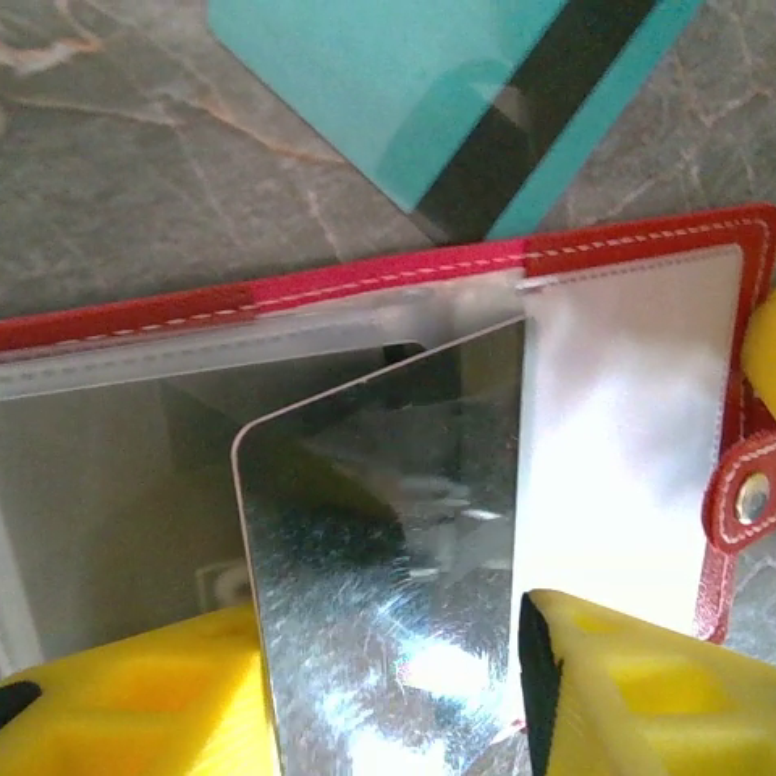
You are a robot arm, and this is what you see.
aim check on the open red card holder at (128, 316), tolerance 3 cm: no
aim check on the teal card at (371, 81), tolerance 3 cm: no
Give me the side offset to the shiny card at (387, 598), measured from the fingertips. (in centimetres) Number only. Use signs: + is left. 0.2
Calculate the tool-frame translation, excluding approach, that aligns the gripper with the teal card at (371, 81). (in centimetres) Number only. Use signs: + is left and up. 0.5, 7.2
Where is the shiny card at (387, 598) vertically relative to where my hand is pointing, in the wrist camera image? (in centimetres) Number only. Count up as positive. 0.9
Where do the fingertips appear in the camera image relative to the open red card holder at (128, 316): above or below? below
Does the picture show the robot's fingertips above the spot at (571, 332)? no
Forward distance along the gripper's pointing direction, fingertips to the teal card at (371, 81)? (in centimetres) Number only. 2.2
